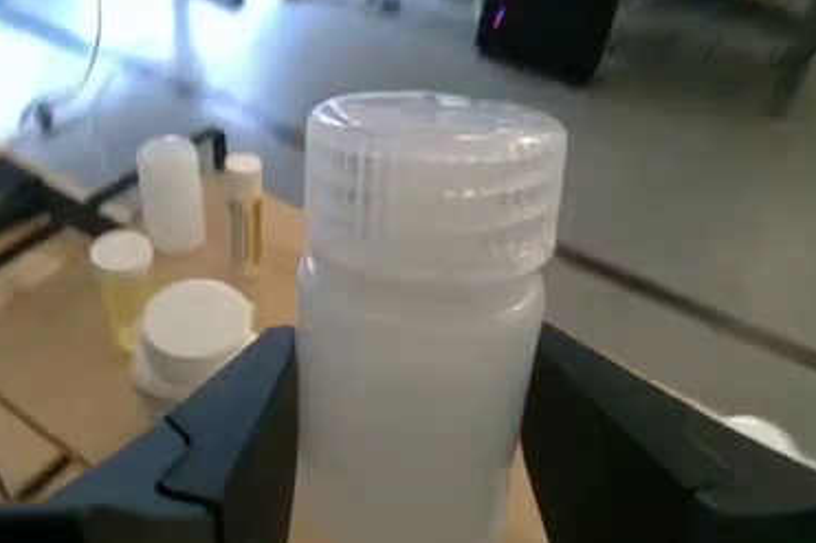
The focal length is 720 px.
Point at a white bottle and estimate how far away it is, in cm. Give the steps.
Location: (423, 352)
Edge pixels: (298, 317), (536, 343)
Apparent size = sqrt((536 - 298)**2 + (343 - 317)**2) = 239 px
True size ~ 3.0 cm
Distance = focal length * true size / apparent size = 720 * 3.0 / 239 = 9.0 cm
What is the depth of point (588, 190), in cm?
223.1
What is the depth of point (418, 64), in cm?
281.3
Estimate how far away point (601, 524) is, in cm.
7.5
